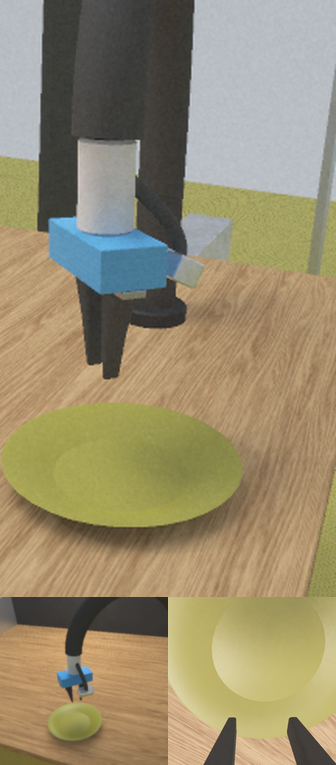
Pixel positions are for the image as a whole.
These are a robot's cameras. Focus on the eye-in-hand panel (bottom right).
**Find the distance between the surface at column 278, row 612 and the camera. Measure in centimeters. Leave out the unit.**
15.3

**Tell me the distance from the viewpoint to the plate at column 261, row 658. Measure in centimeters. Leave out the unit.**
17.2

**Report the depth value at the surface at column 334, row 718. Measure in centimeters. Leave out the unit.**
22.1

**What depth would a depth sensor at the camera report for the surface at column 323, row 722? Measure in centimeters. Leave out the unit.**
22.3

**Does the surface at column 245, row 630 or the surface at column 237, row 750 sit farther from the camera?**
surface at column 237, row 750

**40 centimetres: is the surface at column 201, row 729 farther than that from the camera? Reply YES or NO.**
NO

